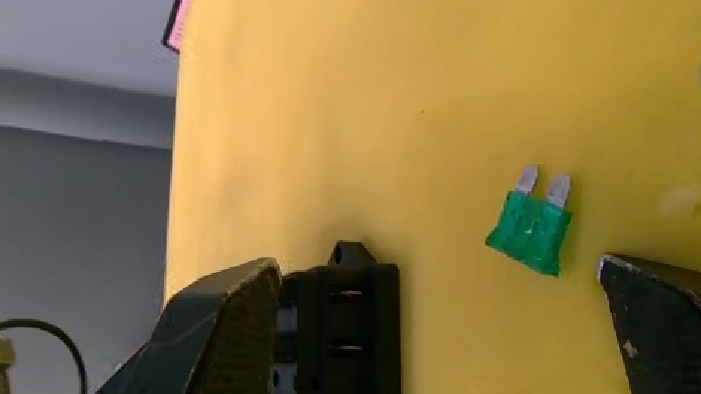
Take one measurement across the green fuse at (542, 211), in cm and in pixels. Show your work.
Physical size ≈ 1.7 cm
Opposite edges: (520, 260), (559, 176)
Apparent size = √((559 - 520)² + (260 - 176)²) = 93 px
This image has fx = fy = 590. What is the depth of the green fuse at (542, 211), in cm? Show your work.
Depth = focal length · physical size / apparent size = 590 · 1.7 / 93 = 10.8 cm
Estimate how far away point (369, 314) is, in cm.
15.6
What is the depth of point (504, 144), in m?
0.120
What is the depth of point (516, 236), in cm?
11.1
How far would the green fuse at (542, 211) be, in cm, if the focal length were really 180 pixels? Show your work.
Depth = focal length · physical size / apparent size = 180 · 1.7 / 93 = 3.3 cm
